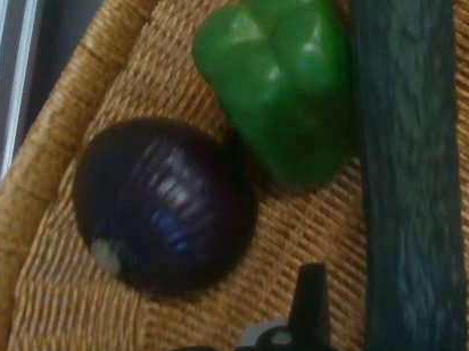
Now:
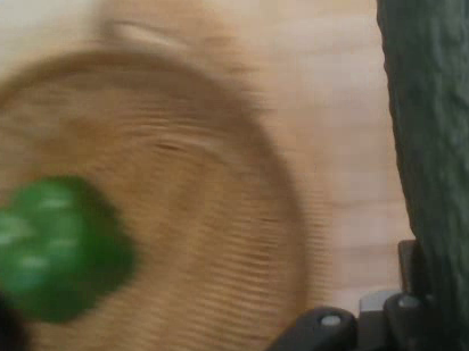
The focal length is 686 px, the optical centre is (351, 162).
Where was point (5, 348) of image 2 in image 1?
[229, 204]
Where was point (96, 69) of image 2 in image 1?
out of view
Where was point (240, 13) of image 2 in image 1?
out of view
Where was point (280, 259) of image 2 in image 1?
out of view
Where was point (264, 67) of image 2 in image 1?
out of view
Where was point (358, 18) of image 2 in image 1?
out of view
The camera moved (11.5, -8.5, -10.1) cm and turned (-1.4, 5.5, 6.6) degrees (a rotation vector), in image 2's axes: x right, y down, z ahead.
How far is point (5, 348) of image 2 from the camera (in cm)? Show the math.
Same point in image 1: (229, 204)
Lens distortion: small
Corrected for the turn = (229, 204) rotated by (1.4, -5.5, -6.6) degrees = (165, 206)
Shift in x = 165 - 5 = 160 px
Pixels from centre = 165 - 351 = -186 px
Depth = (focal length * move right - pixels from centre * move ahead) / shift = (686 * 11.5 - (-186) * (-10.1)) / 160 = (7889 - 1878.6) / 160 = 6010.4 / 160 = 37.6 cm
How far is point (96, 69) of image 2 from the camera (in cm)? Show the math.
Same point in image 1: out of view, so can't triangulate
Estimated depth: about 40.4 cm
